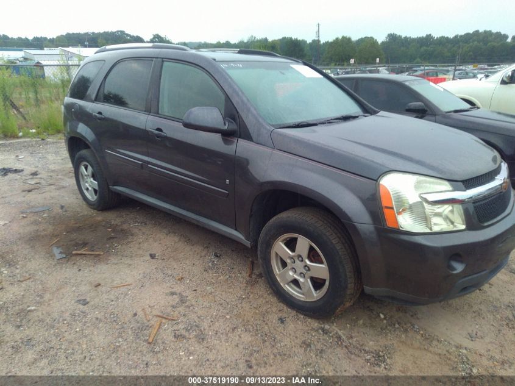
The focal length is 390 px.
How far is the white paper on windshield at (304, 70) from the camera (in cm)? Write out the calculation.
Edge pixels: (290, 65), (322, 77)
Physical span ≈ 34.5 cm
Span in the image = sqrt((322 - 290)^2 + (77 - 65)^2) = 34 px
Distance from the camera = focal length * physical span / span in the image = 390 * 34.5 / 34 = 395.7 cm
